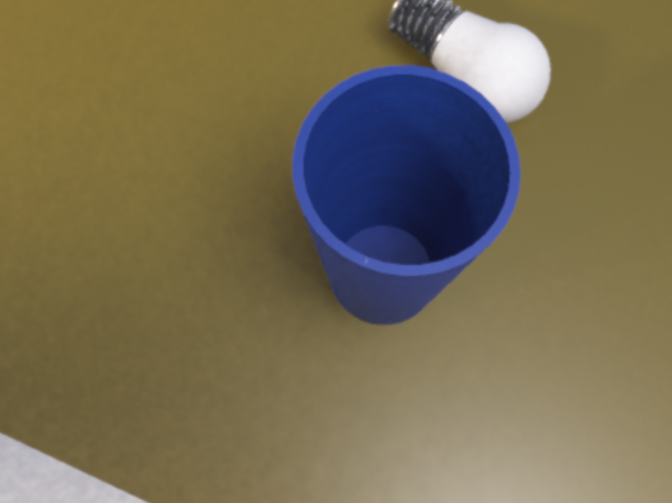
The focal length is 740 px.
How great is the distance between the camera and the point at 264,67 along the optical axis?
0.344 m

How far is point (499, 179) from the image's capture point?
22.0 centimetres

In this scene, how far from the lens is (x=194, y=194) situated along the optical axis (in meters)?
0.325

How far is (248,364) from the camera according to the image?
0.302 metres

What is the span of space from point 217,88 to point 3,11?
0.107m

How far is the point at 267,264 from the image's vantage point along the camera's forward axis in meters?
0.315

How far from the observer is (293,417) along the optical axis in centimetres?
29.6

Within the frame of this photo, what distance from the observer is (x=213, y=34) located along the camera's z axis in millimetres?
350

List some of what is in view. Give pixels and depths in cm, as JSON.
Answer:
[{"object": "cup", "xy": [402, 185], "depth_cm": 28.2}, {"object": "bulb", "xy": [474, 49], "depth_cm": 30.6}]

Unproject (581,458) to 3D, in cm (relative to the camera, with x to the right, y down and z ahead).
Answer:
(9.8, 8.3, 29.1)

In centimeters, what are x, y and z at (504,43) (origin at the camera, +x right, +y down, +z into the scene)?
(6.8, -8.4, 30.1)

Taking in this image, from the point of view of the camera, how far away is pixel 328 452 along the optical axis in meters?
0.291
